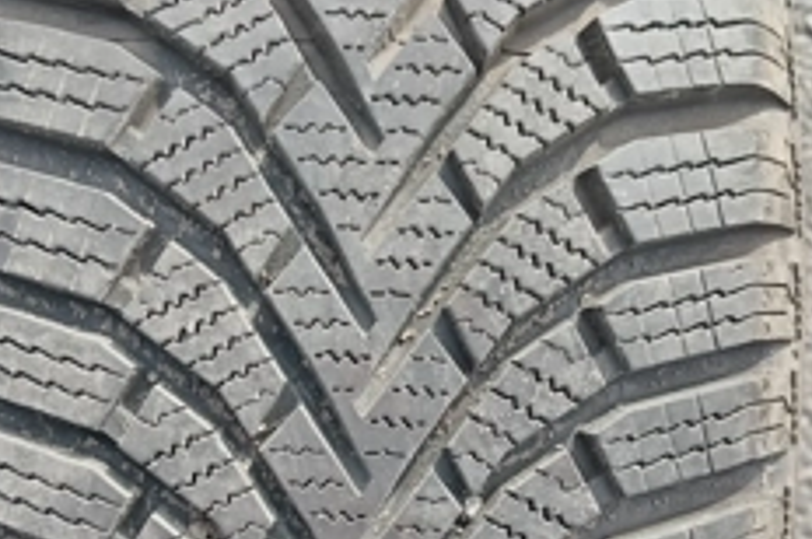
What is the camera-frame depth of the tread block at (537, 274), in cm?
18.4
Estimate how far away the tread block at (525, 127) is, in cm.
21.1
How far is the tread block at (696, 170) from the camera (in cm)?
20.8
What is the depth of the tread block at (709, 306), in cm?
19.4
